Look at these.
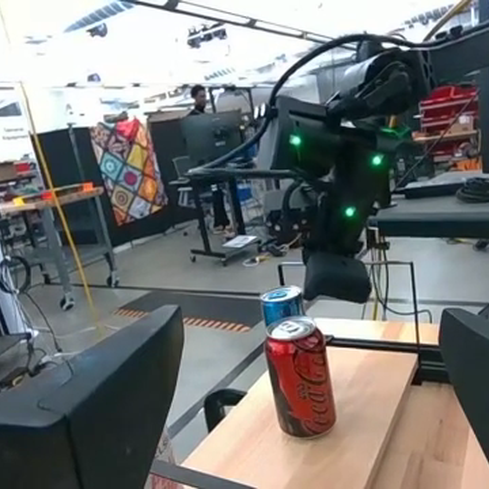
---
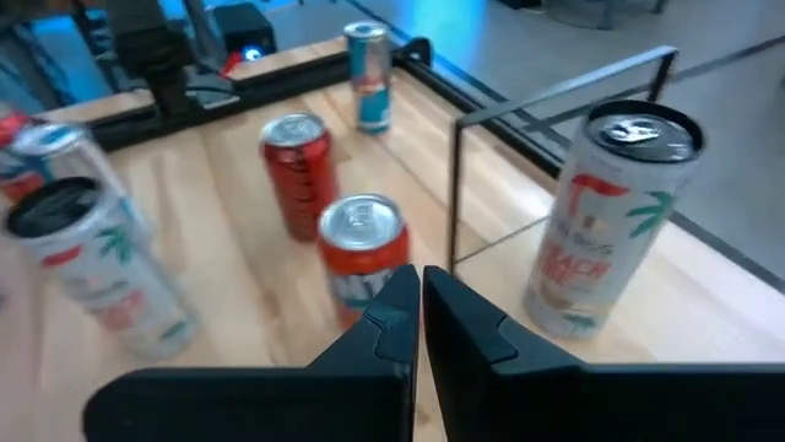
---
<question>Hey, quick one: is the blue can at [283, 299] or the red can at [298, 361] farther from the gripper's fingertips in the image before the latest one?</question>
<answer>blue can</answer>
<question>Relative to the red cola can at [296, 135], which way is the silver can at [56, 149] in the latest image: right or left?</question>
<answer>left</answer>
